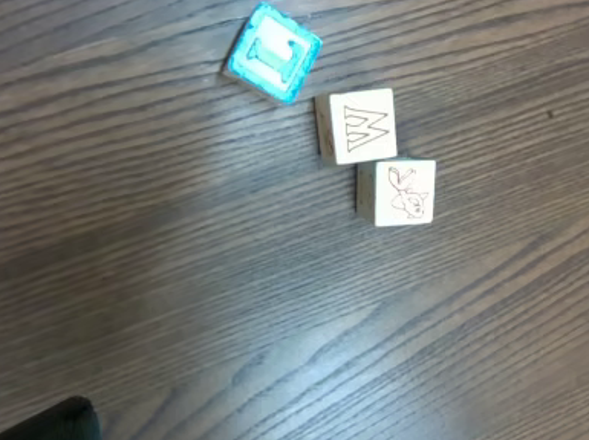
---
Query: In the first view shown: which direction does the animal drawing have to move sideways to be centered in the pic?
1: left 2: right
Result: 1
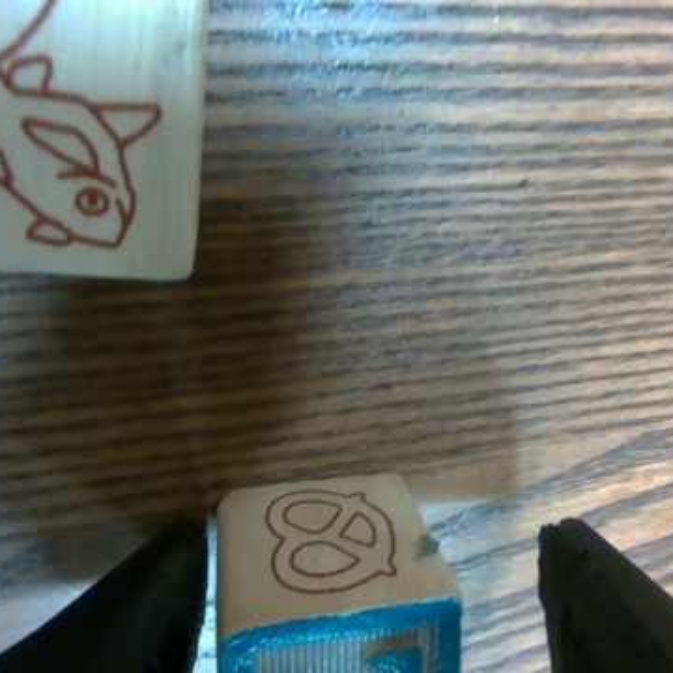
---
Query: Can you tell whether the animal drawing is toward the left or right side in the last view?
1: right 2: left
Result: 2
